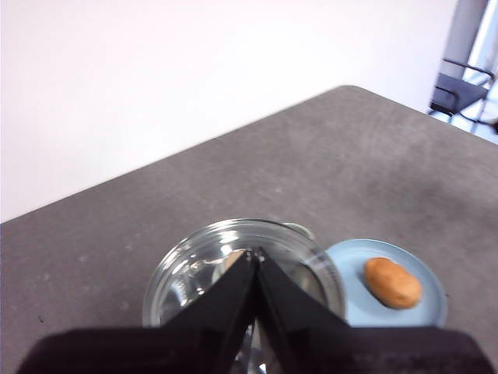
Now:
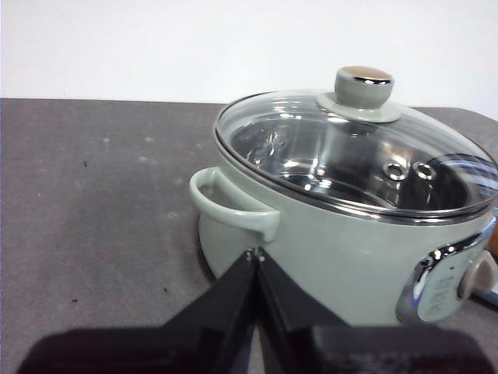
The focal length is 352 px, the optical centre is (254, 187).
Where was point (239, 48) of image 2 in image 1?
[129, 121]
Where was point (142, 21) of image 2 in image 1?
[25, 140]
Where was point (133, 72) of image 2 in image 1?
[36, 183]
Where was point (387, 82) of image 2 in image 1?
hidden
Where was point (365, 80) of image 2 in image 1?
hidden
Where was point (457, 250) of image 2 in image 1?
out of view
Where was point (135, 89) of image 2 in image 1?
[43, 194]
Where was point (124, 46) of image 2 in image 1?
[18, 166]
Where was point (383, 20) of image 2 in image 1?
[253, 45]
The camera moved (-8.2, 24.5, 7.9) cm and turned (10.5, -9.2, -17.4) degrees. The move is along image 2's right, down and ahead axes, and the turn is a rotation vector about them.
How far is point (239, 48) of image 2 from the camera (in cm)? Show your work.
Same point in image 1: (129, 121)
Lens distortion: small
Without the rotation = (129, 121) rotated by (-10.5, 9.2, 17.4) degrees = (205, 163)
Parallax in y = 163 - 48 = 115 px
Pixels from centre = 163 - 187 = -24 px
Depth = (focal length · move down - pixels from centre · move ahead) / parallax = (352 · 24.5 - (-24) · 7.9) / 115 = (8624 - (-189.6)) / 115 = 8813.6 / 115 = 76.6 cm
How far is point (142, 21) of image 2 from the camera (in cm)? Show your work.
Same point in image 1: (25, 140)
Lens distortion: small
Without the rotation = (25, 140) rotated by (-10.5, 9.2, 17.4) degrees = (114, 154)
Parallax in y = 154 - 21 = 133 px
Pixels from centre = 154 - 187 = -33 px
Depth = (focal length · move down - pixels from centre · move ahead) / parallax = (352 · 24.5 - (-33) · 7.9) / 133 = (8624 - (-260.7)) / 133 = 8884.7 / 133 = 66.8 cm
